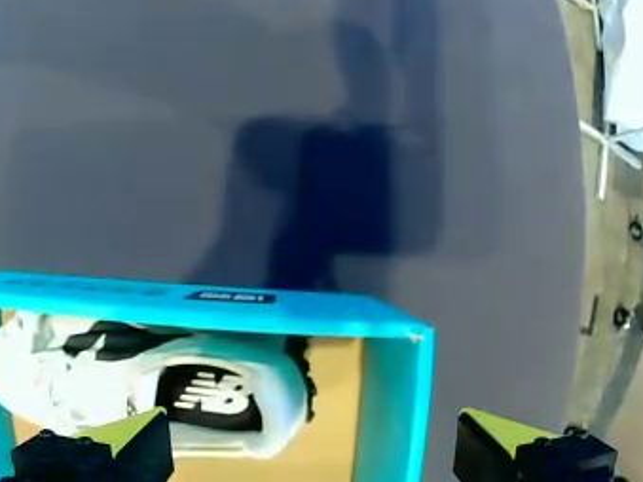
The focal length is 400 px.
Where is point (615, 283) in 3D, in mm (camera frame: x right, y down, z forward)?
(1087, 141, 1188)

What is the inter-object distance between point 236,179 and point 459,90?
226mm

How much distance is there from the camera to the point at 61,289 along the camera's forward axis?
227 mm

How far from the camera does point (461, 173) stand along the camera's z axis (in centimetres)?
34.8

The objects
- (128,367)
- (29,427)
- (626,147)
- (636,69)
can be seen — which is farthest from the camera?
(626,147)

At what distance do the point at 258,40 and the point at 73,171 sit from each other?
0.210 metres

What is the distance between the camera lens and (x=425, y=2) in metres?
0.354

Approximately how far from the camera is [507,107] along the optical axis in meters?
0.356

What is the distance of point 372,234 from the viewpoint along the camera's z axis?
33.9cm

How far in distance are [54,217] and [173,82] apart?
6.57 inches

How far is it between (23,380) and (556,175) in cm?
51.6

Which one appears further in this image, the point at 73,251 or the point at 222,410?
the point at 73,251

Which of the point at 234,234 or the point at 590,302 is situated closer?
the point at 234,234

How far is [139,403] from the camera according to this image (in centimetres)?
21.1

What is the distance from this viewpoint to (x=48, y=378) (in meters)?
0.228

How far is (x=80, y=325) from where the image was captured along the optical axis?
255 millimetres

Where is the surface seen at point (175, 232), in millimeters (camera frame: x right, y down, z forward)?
(-123, -8, 324)
